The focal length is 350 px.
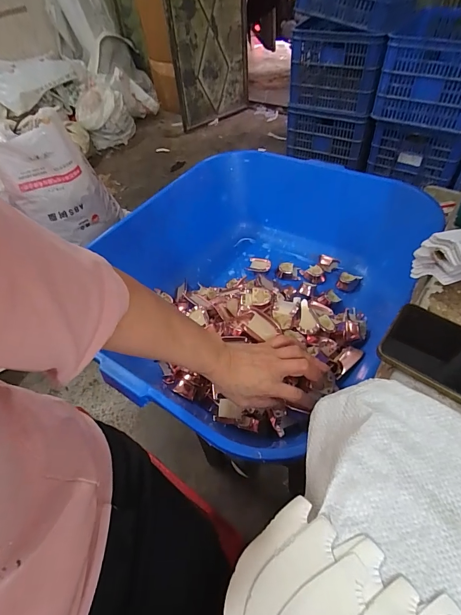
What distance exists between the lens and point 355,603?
0.703 feet

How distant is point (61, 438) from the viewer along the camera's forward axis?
0.948 feet

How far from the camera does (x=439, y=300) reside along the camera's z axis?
37.7cm

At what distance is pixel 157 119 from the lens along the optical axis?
2418 mm

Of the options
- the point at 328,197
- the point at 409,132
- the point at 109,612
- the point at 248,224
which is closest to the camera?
the point at 109,612

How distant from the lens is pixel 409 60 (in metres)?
1.477

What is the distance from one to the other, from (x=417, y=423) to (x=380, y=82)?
1.806 metres

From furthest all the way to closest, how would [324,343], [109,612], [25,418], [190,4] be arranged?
1. [190,4]
2. [324,343]
3. [109,612]
4. [25,418]

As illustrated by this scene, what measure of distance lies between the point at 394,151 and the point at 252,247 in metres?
1.342

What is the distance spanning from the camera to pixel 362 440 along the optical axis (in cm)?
27.7

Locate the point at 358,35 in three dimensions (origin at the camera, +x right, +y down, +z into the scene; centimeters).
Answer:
(56.7, -120.5, 154.1)

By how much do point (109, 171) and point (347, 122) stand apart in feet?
4.286

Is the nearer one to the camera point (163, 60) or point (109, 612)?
point (109, 612)

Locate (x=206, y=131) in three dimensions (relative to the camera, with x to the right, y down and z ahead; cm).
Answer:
(-16.2, -117.5, 232.2)

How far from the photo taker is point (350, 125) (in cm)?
176.8

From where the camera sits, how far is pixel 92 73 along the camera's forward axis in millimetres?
2234

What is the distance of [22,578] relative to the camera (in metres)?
0.198

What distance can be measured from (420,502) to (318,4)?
2042 mm

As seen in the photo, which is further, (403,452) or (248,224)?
(248,224)

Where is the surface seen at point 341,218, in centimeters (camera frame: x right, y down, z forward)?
(25.0, -20.0, 78.3)

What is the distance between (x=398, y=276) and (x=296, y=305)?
33.8 cm

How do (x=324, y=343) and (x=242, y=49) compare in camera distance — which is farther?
(x=242, y=49)

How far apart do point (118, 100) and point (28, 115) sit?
52.4 cm
